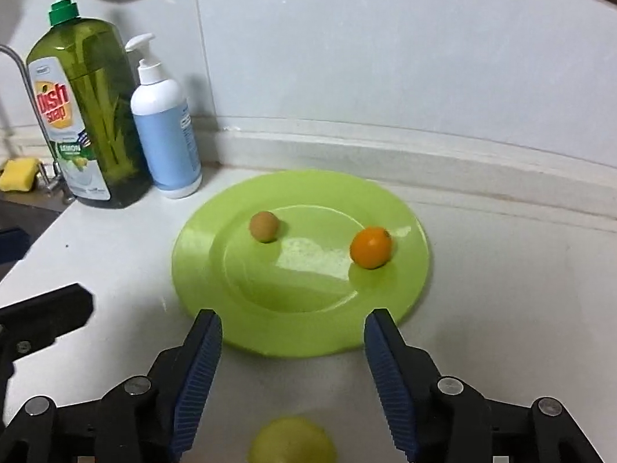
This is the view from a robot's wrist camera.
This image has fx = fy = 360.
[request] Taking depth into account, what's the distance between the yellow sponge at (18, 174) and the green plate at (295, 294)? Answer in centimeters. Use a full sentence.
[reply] The real-world distance between the yellow sponge at (18, 174) and the green plate at (295, 294) is approximately 53.5cm.
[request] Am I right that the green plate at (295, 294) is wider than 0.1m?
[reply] Yes
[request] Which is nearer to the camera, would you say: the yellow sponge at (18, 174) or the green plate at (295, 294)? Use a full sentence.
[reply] Between the yellow sponge at (18, 174) and the green plate at (295, 294), the lens is nearest to the green plate.
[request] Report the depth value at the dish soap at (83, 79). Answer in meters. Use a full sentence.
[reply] The dish soap at (83, 79) appears at a camera distance of 0.295m.
